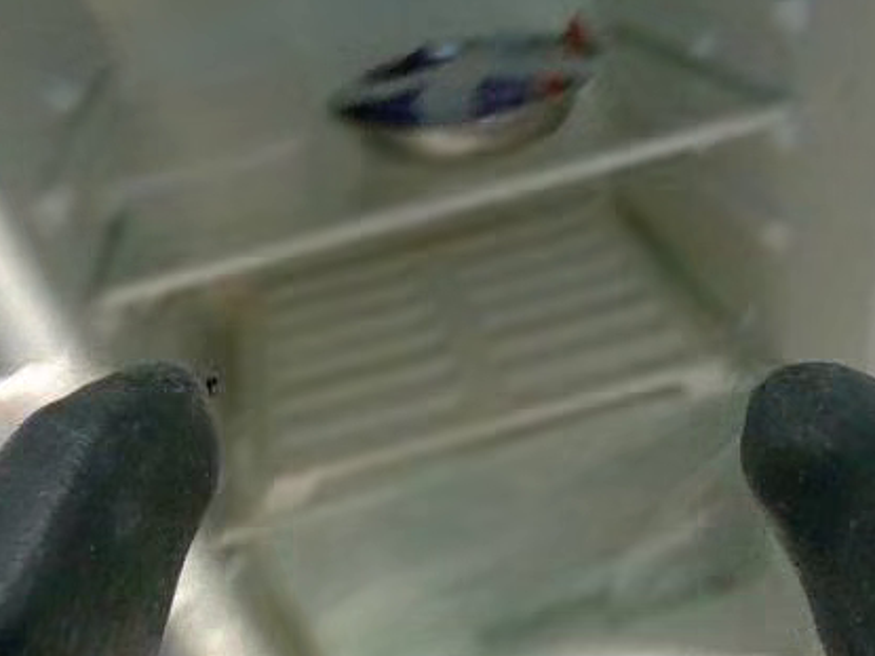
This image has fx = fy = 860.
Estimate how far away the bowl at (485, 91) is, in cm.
48.6
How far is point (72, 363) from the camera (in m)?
0.371
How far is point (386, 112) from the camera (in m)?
0.487
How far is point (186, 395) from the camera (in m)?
0.093
